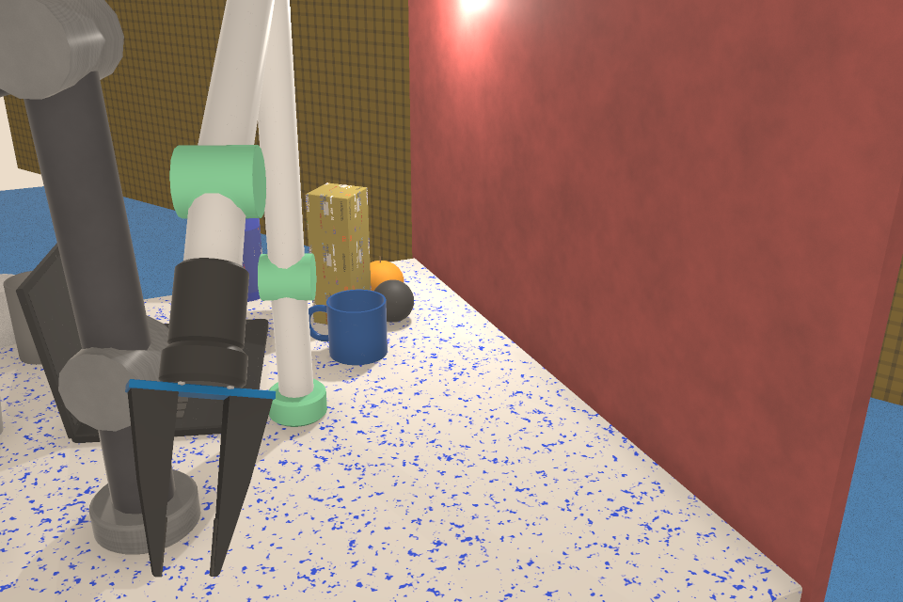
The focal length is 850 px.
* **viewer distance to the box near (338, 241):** 1.27 meters.
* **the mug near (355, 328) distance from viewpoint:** 1.19 meters.
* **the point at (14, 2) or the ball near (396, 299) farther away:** The ball near (396, 299).
